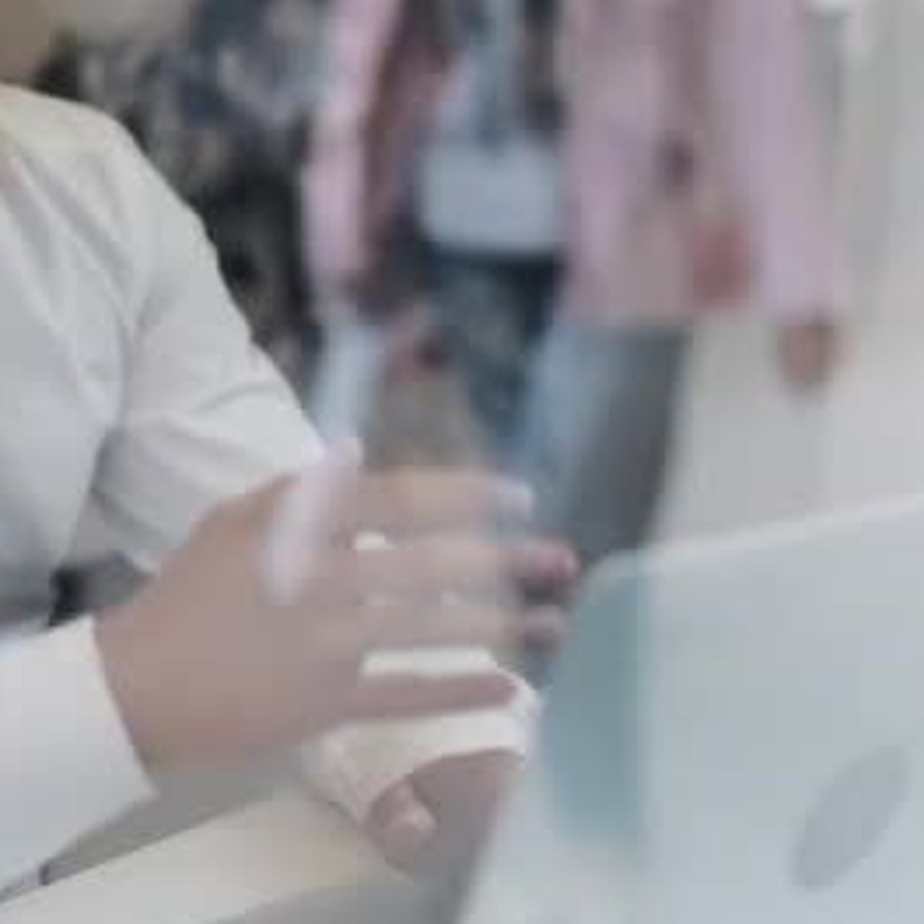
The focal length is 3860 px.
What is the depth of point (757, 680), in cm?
165.0
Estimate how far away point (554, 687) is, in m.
1.597
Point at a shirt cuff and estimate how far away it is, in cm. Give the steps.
Pixel: (33, 747)
Edges: (15, 645), (50, 859)
Size in the image = sqrt((50 - 15)^2 + (859 - 645)^2) = 217 px
Physical size: about 8.8 cm
Distance = focal length * physical size / size in the image = 3860 * 8.8 / 217 = 156.5 cm
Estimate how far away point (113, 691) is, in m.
1.562
